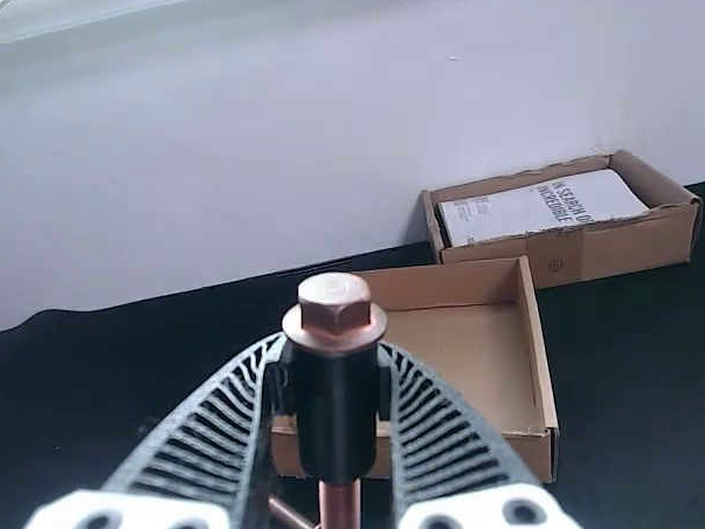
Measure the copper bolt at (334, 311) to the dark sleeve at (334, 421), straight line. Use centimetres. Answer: 2.8cm.
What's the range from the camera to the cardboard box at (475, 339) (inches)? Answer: 14.5in.
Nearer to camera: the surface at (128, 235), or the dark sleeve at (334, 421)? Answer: The dark sleeve at (334, 421).
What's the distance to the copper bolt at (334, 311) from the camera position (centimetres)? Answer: 10.6cm.
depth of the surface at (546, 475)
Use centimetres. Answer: 26.1cm.
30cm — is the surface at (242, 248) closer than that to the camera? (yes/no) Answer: No.
